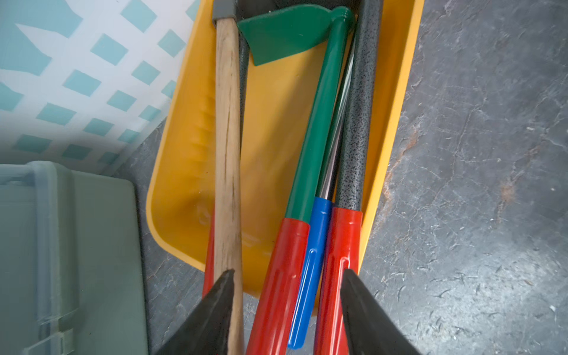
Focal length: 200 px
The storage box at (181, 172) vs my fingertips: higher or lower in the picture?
Higher.
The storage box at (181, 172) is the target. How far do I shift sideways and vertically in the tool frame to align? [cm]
13.4cm to the left / 2.6cm down.
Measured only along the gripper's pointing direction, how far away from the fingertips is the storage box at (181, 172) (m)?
~0.167m.
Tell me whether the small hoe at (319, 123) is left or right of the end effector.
Right.
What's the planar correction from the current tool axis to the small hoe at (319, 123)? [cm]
3.1cm to the right / 4.4cm up.
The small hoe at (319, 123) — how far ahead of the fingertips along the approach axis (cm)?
~12.1cm.
